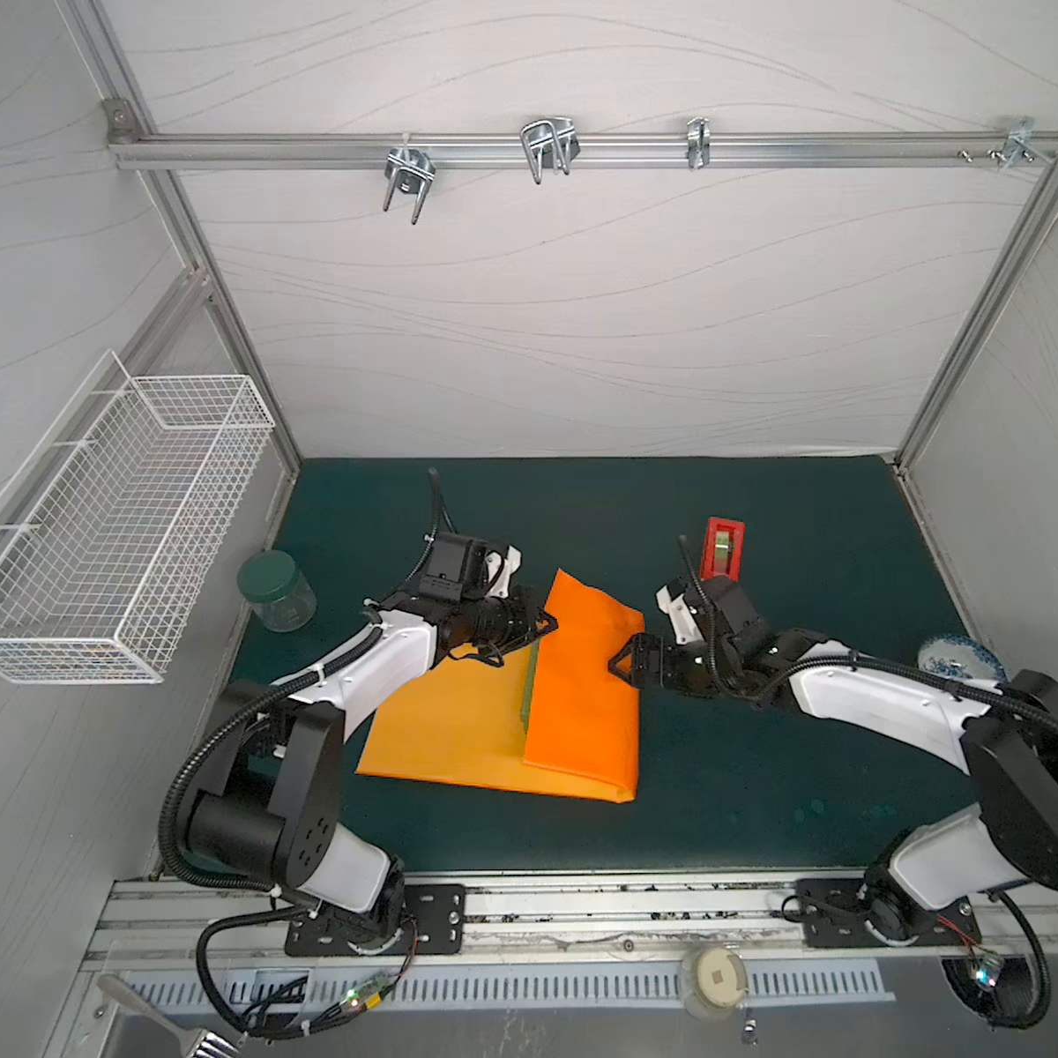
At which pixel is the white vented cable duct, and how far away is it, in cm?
(203, 988), 67.7 cm
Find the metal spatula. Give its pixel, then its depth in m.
(198, 1042), 0.670 m
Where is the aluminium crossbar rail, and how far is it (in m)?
(127, 151), 0.793 m
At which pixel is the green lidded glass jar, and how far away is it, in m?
(272, 583), 0.931 m
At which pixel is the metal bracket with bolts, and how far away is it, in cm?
(1020, 147), 78.8 cm
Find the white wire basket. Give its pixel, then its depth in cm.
(100, 554), 70.6 cm
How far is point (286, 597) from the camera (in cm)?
94.2
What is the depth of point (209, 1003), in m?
0.69
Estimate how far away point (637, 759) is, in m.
0.83
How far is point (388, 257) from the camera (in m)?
0.96
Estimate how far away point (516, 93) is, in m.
0.79
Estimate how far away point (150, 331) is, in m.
0.84
